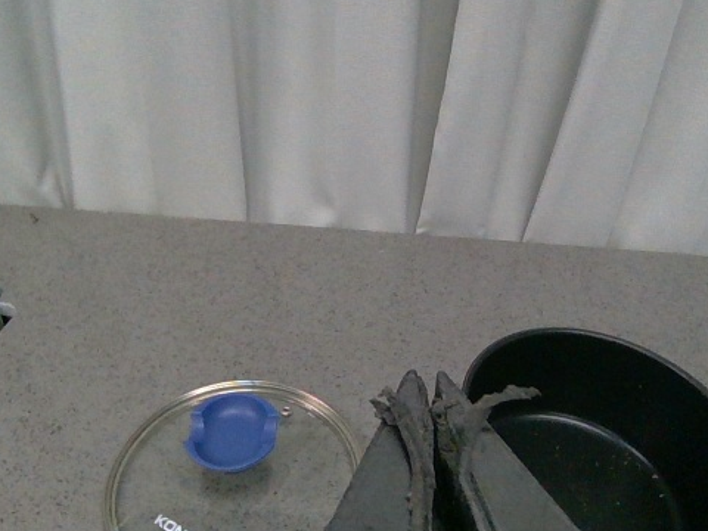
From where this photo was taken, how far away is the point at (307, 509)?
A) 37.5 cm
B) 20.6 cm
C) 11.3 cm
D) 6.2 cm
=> A
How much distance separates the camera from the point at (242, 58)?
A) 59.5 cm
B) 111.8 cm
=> A
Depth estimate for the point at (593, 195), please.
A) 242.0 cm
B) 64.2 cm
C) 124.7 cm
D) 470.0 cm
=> B
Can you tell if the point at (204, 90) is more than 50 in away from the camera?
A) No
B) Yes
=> A
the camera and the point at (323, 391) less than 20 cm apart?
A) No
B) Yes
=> A
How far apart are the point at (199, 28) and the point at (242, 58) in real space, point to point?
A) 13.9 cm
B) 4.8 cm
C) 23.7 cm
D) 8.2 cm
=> B
